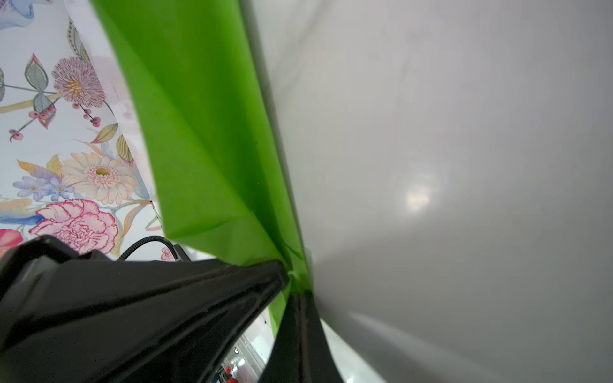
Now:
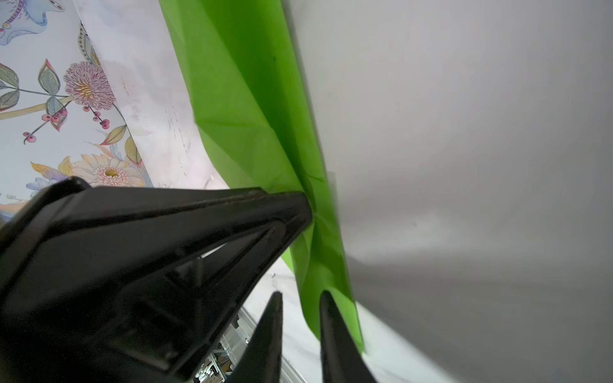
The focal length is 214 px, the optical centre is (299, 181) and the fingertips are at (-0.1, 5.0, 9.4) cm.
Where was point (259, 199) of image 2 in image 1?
[235, 274]
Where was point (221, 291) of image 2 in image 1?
[198, 356]
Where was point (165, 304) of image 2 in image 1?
[143, 379]
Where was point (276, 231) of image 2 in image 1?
[253, 298]
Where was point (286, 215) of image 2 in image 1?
[262, 284]
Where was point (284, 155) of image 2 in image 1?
[262, 231]
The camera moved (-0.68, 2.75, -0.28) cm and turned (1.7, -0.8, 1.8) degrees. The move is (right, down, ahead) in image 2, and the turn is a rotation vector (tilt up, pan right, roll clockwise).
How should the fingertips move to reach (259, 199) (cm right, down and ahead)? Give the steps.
Match in image 1: (235, 274)
Lens distortion: small
With the camera's turn undone = (235, 274) rotated by (-1.7, 0.8, -1.8) degrees = (240, 283)
Disparity in y = 283 - 199 = 84 px
Pixels from centre = 283 - 181 = 102 px
Depth = (focal length · move down - pixels from centre · move ahead) / disparity = (214 · 2.75 - 102 · (-0.28)) / 84 = (588.5 - (-28.56)) / 84 = 617.06 / 84 = 7.3 cm
Right of the camera = (x - centre x) · depth / focal length = (259 - 299) · 7.3 / 214 = -1.4 cm
Down from the camera = (y - centre y) · depth / focal length = (199 - 181) · 7.3 / 214 = 0.6 cm
Offset = (right, down, depth) - fingertips = (-1.4, 0.6, 7.3) - (-0.1, 5.0, 9.4) = (-1.3, -4.4, -2.1) cm
If I closed now, would that point be between the fingertips? no
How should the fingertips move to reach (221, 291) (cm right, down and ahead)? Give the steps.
Match in image 1: (198, 356)
Lens distortion: small
With the camera's turn undone = (198, 356) rotated by (-1.7, 0.8, -1.8) degrees = (205, 369)
Disparity in y = 369 - 291 = 78 px
Pixels from centre = 369 - 181 = 188 px
Depth = (focal length · move down - pixels from centre · move ahead) / disparity = (214 · 2.75 - 188 · (-0.28)) / 78 = (588.5 - (-52.64)) / 78 = 641.14 / 78 = 8.2 cm
Right of the camera ≈ -3.0 cm
Down from the camera ≈ 4.0 cm
Offset = (right, down, depth) - fingertips = (-3.0, 4.0, 8.2) - (-0.1, 5.0, 9.4) = (-2.9, -1.0, -1.2) cm
If I closed now, would that point be between the fingertips? maybe
